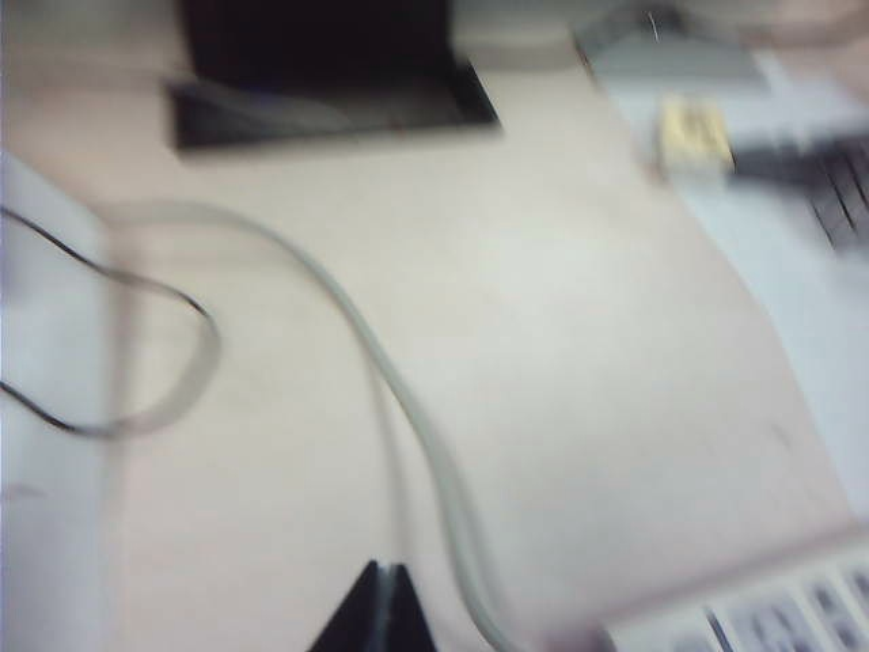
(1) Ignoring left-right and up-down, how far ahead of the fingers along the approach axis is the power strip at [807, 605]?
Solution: 123 mm
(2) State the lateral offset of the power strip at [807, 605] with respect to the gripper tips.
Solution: 173 mm to the right
